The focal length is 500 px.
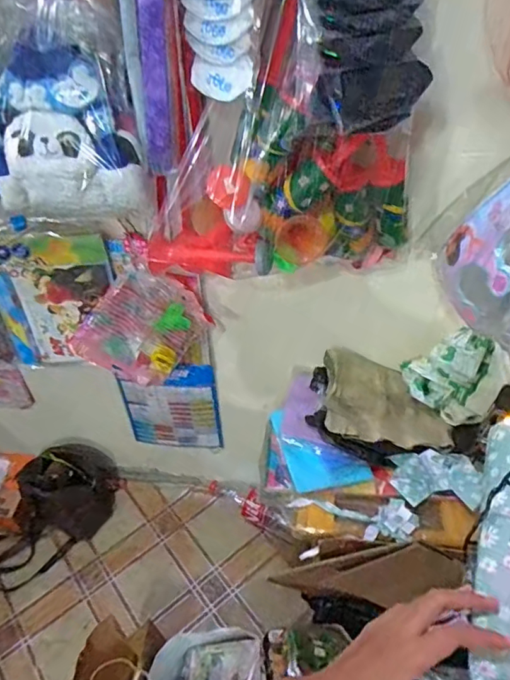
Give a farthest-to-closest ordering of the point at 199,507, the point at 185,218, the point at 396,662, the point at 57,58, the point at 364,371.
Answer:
the point at 199,507, the point at 364,371, the point at 185,218, the point at 57,58, the point at 396,662

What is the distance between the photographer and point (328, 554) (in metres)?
0.92

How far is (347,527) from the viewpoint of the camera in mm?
933

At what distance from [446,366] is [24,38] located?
83.4cm

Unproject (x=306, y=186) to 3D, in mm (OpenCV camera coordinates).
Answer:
(69, -208, 679)

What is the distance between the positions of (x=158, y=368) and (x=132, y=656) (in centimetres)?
56.7

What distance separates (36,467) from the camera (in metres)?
1.42

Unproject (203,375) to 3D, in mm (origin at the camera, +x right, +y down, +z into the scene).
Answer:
(-121, 84, 1190)

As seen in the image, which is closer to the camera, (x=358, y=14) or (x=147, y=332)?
(x=358, y=14)

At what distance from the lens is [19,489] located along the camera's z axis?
55.82 inches

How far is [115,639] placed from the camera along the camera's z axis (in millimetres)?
988

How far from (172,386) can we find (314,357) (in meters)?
0.35

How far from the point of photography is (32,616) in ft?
4.31

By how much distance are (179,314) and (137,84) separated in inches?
17.50

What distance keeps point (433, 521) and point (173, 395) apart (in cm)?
63.7

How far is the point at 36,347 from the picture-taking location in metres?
1.07

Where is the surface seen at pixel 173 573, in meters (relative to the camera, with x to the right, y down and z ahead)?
(-0.222, 0.635, 1.373)

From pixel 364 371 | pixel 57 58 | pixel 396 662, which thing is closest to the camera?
pixel 396 662

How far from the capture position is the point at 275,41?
0.58 m

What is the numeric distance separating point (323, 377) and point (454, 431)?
0.27 metres

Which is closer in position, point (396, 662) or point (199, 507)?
point (396, 662)

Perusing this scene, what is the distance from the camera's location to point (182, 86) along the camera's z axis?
0.69 meters

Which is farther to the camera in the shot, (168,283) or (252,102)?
(168,283)
